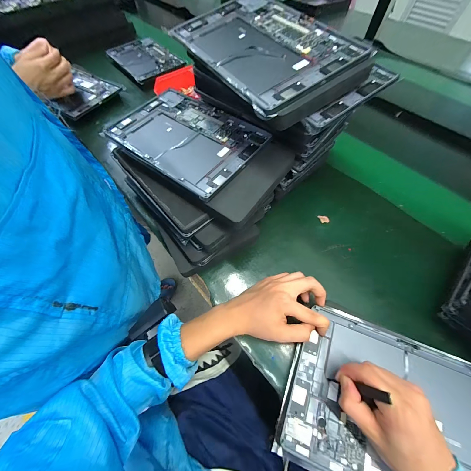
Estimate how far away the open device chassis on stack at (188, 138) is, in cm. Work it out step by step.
Edge pixels: (105, 132), (271, 138)
True size ≈ 28.6 cm
Size in the image = √((271 - 105)² + (138 - 132)²) = 166 px
Focal length ≈ 220 px
Distance = focal length × true size / size in the image = 220 × 28.6 / 166 = 37.9 cm
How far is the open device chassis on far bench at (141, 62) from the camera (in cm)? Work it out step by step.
Edge pixels: (105, 52), (185, 64)
True size ≈ 25.9 cm
Size in the image = √((185 - 105)² + (64 - 52)²) = 81 px
Distance = focal length × true size / size in the image = 220 × 25.9 / 81 = 70.3 cm
